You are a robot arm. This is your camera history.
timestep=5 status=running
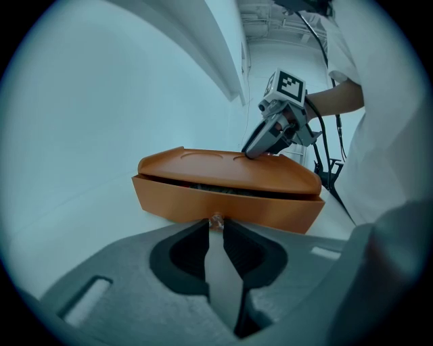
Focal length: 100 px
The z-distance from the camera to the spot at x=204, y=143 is 30.0 in.
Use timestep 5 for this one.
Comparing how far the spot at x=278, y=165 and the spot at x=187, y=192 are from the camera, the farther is the spot at x=278, y=165.
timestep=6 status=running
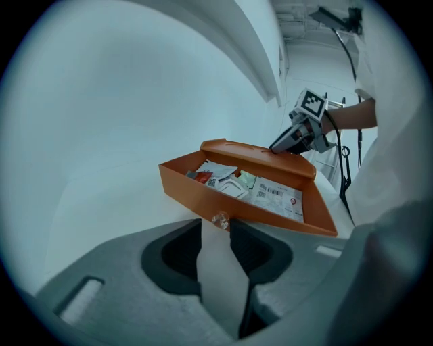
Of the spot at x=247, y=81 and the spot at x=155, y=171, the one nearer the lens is the spot at x=155, y=171.
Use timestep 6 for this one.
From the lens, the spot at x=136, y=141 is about 10.7 in away.
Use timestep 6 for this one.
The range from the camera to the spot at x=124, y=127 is 8.9 in.
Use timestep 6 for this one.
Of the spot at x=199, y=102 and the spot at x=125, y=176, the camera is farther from the spot at x=199, y=102.
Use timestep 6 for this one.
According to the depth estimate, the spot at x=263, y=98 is 41.5 in from the camera.
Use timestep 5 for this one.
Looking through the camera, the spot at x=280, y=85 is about 5.1 in away.
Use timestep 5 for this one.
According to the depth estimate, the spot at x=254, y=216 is 4.1 in from the camera.
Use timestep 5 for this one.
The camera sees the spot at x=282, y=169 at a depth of 5.3 in.
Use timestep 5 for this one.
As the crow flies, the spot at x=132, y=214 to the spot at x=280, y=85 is 13.6 in.
